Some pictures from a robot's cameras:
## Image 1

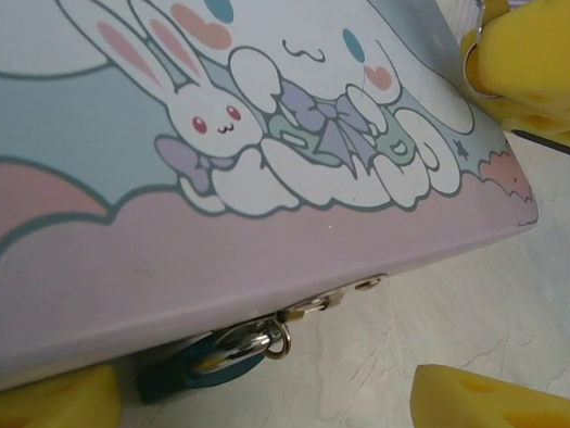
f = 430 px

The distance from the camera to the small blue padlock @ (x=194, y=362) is 90 millimetres.
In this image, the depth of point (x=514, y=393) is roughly 76 millimetres.
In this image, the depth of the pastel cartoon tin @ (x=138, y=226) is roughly 40 millimetres.
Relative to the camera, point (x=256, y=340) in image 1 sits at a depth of 82 millimetres.
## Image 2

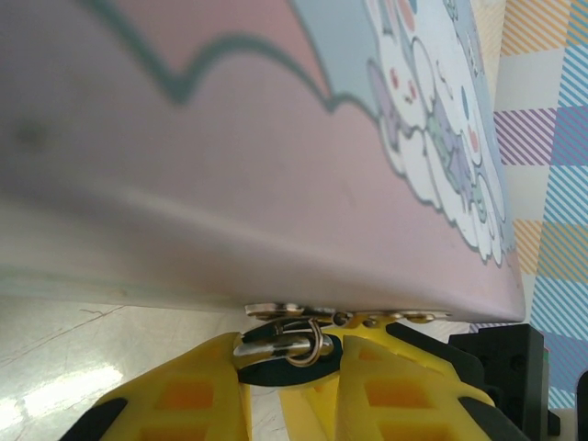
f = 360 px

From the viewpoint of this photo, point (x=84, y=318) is 114 millimetres away.
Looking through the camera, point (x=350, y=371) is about 72 millimetres away.
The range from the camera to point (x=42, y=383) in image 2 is 106 millimetres.
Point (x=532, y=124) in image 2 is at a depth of 574 millimetres.
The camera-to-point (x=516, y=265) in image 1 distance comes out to 289 millimetres.
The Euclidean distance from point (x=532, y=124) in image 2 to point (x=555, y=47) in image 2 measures 117 millimetres.
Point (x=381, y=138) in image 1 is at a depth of 81 millimetres.
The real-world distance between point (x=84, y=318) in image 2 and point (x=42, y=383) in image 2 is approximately 21 millimetres.
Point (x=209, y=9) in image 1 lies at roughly 61 millimetres from the camera.
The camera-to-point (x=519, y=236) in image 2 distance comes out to 592 millimetres.
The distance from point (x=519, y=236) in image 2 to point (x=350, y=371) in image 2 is 637 millimetres.
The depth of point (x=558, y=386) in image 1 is 256 millimetres.
